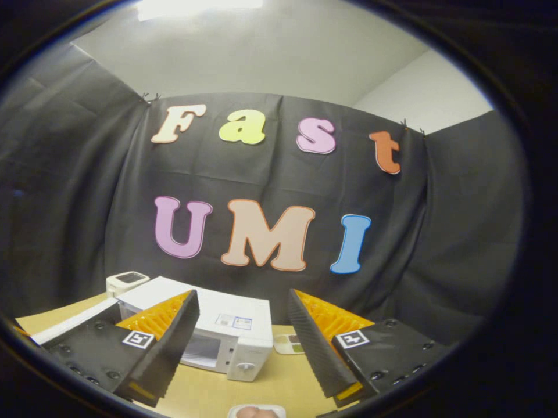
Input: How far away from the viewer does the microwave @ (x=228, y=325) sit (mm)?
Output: 365mm
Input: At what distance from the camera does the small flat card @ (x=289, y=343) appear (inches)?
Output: 22.4in
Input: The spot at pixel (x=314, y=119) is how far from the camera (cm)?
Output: 85.0cm
